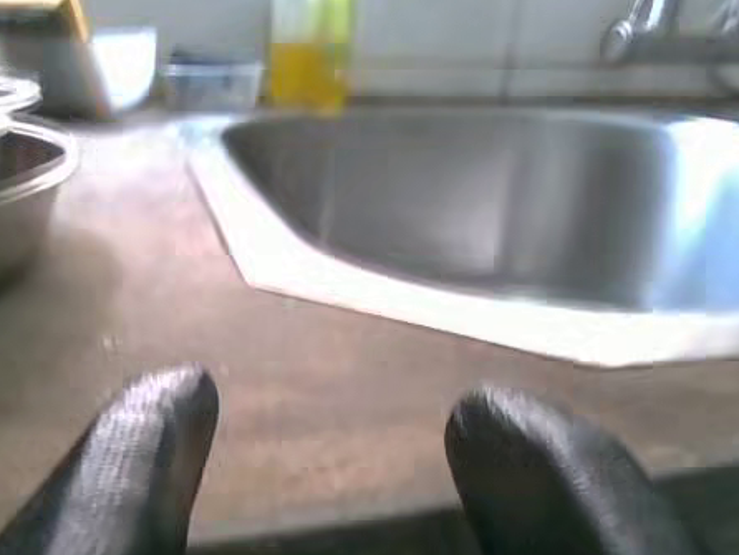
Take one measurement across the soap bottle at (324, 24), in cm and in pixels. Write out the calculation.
Actual size ≈ 6.9 cm
Endpoints: (273, 21), (354, 26)
Size in the image = √((354 - 273)² + (26 - 21)²) = 81 px
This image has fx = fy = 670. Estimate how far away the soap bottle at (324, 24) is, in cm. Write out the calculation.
Distance from the camera = focal length × actual size / size in the image = 670 × 6.9 / 81 = 57.1 cm
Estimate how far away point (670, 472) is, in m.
0.128
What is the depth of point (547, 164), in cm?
64.1
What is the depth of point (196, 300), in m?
0.198
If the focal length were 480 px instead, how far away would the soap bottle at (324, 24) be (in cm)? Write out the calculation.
Distance from the camera = focal length × actual size / size in the image = 480 × 6.9 / 81 = 40.9 cm
